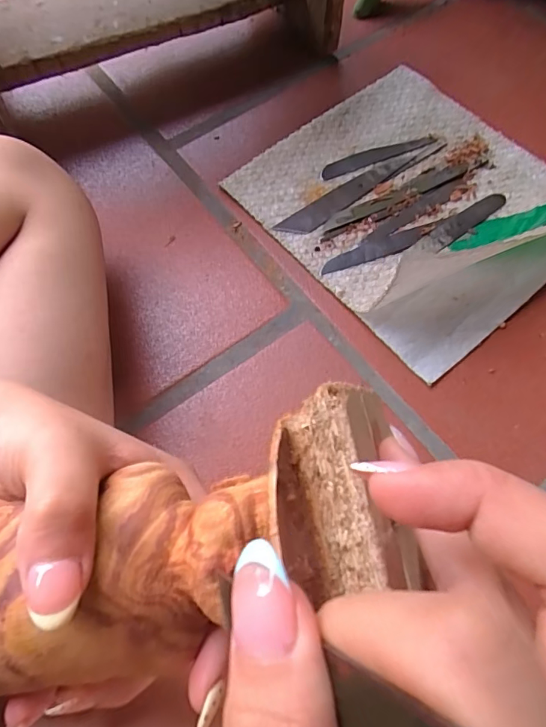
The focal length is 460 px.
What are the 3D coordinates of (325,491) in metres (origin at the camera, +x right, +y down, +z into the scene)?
(0.014, 0.034, 0.121)

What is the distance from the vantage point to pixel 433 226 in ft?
1.55

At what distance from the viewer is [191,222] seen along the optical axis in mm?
489

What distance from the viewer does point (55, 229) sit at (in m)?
0.33

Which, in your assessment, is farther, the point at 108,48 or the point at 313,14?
the point at 313,14

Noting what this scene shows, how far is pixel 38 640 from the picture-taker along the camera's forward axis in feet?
0.41

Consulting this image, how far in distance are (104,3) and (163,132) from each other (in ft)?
0.53

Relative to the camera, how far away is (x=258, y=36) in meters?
0.61

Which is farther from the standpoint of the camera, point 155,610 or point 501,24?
point 501,24

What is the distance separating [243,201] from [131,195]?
0.13 meters

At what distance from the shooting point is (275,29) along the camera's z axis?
0.62 metres

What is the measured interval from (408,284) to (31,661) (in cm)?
34.5

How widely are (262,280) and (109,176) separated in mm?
224

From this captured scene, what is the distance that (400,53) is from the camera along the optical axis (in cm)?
62.4

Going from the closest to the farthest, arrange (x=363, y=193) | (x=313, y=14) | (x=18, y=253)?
(x=18, y=253) < (x=363, y=193) < (x=313, y=14)

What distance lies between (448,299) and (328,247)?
0.13 metres

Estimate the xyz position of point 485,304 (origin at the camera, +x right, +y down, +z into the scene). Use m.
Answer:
(0.201, -0.055, 0.435)

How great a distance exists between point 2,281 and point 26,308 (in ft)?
0.09

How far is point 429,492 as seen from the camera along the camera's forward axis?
0.315 feet

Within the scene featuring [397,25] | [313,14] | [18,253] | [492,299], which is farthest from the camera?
[397,25]

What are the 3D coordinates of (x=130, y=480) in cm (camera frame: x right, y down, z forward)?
(-4.7, 3.9, 15.2)

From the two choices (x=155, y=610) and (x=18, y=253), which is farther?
(x=18, y=253)

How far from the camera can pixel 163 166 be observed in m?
0.52
